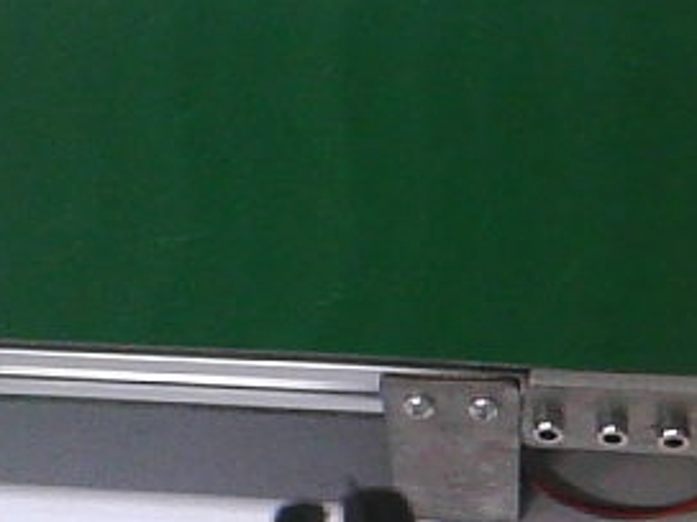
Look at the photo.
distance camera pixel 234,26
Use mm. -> 381
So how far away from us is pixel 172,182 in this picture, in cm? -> 34.3
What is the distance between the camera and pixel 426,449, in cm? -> 32.1
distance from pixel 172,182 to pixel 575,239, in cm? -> 10.9
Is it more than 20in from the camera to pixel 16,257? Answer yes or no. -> No.
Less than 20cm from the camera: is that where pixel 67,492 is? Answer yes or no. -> No.
